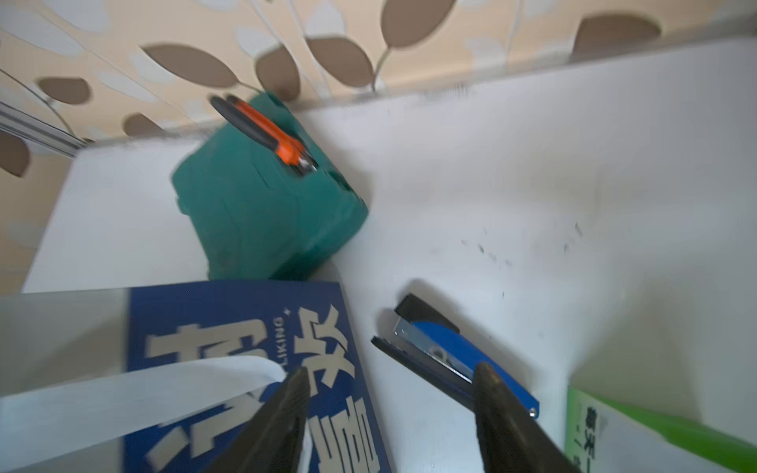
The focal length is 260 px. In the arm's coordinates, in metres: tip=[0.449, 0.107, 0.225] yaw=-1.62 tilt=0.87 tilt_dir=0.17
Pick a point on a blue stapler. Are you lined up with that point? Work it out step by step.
Blue stapler: at (427, 343)
Going straight down, the gripper lands at: (431, 358)
Error right in the image ≈ -0.004 m
Error up in the image ≈ 0.013 m
Image right, in the arm's axes = (cos(yaw), sin(yaw)) = (cos(-1.62), sin(-1.62)) = (-0.049, -0.999)
Image up, in the arm's axes = (-sin(yaw), cos(yaw)) = (0.999, -0.049)
Move = error right × image right + error up × image up = -0.004 × (-0.049, -0.999) + 0.013 × (0.999, -0.049) = (0.013, 0.003) m
Target = tip + move = (0.449, 0.107) + (0.013, 0.003) = (0.462, 0.110) m
Length of the move = √(0.013² + 0.003²) = 0.013 m
Lined up (within 0.02 m)? 0.013 < 0.02, so yes
